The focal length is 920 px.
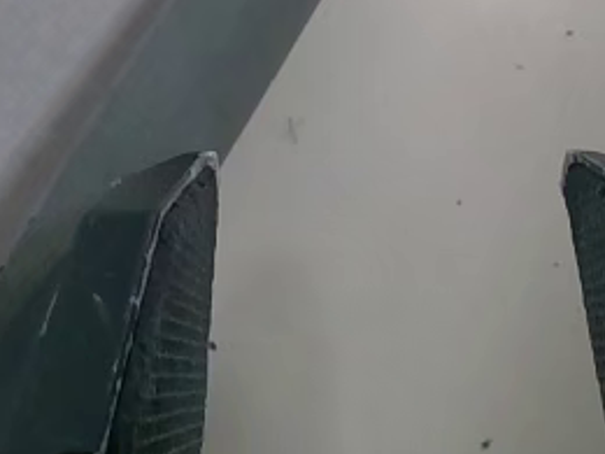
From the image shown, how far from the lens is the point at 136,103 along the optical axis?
0.134m

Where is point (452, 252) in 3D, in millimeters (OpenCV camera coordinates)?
(25, 4, 158)

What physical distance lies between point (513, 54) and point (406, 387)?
71mm

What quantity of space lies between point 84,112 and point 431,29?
0.226 feet

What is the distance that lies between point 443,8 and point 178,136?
6.9 centimetres

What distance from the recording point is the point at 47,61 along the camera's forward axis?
6.75 inches

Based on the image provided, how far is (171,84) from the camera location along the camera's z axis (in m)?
0.139

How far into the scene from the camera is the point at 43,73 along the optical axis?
170 mm

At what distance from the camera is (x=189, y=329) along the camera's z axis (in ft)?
0.293

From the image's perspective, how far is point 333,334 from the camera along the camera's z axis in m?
0.150

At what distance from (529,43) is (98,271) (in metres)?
0.127

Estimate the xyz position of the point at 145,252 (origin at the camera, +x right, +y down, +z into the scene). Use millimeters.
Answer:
(-13, 2, 76)

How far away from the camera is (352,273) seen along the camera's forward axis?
155 mm

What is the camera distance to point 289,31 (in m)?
0.160

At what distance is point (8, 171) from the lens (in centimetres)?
16.1

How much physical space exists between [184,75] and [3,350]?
79mm

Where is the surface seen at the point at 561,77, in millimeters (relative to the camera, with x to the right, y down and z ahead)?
(50, -29, 175)
